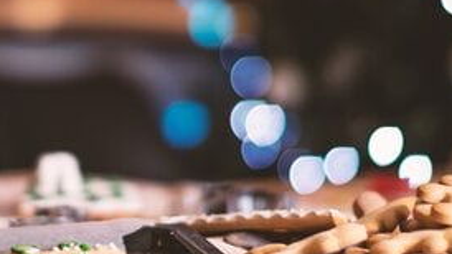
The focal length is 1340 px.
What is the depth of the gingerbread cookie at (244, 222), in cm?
120.9
